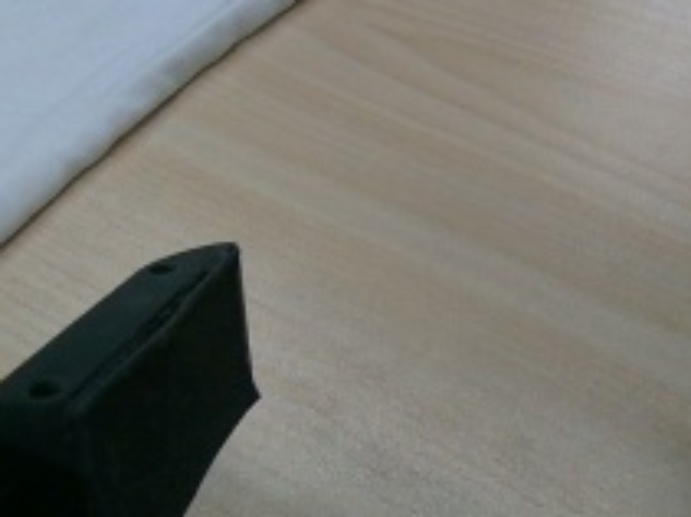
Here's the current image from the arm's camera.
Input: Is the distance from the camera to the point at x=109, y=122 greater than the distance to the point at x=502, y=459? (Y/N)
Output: Y.
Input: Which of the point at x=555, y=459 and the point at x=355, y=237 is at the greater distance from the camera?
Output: The point at x=355, y=237.
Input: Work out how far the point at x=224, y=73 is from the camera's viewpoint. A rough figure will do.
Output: 18 cm.
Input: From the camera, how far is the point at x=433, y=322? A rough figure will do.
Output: 13 cm.
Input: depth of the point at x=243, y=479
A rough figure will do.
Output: 12 cm.
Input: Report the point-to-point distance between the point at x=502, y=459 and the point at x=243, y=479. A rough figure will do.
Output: 4 cm.
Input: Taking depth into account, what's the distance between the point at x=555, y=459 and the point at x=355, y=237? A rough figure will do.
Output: 6 cm.
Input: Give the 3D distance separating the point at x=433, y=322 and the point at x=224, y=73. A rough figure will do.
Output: 9 cm.
